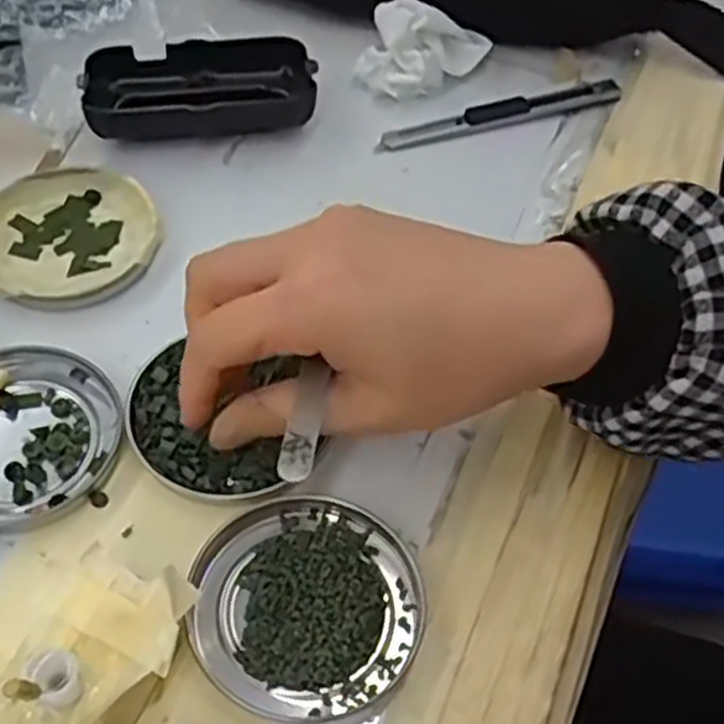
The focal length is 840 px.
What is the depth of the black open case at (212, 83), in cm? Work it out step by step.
Edge pixels: (81, 95), (316, 84)
True size ≈ 11.6 cm
Apparent size = √((316 − 81)² + (95 − 84)²) = 235 px
Distance from the camera = focal length × true size / apparent size = 840 × 11.6 / 235 = 41.5 cm
